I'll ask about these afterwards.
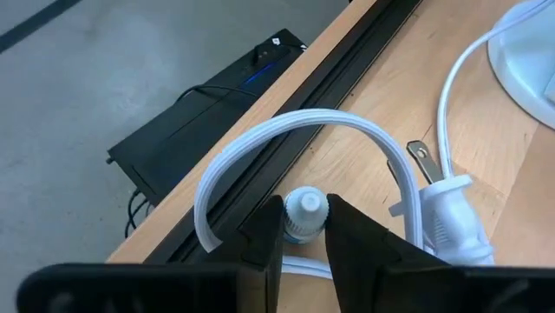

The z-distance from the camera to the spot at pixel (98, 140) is 96.1 cm.
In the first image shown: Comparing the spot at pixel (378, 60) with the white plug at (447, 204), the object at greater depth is the spot at pixel (378, 60).
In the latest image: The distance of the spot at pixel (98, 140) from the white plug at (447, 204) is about 110.7 cm.
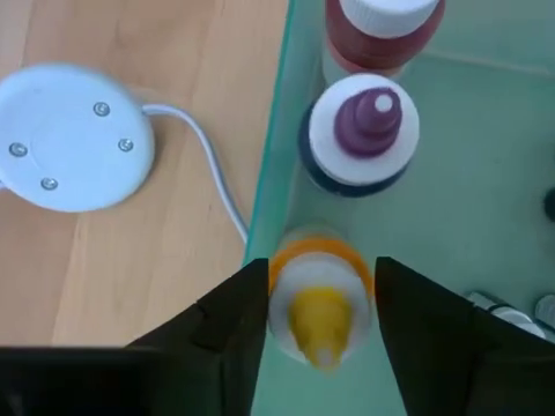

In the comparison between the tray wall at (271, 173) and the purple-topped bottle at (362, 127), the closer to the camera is the purple-topped bottle.
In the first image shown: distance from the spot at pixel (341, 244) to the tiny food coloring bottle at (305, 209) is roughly 1.6 cm
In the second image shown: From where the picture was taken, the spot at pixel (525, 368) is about 4.8 cm away.
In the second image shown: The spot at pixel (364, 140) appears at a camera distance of 8.6 cm.
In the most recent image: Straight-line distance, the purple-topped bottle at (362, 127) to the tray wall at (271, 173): 10.9 cm.
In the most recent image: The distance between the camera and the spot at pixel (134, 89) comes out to 19.7 cm.
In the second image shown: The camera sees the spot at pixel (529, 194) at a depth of 17.8 cm.
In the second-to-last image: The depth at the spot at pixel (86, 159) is 93.3 cm.
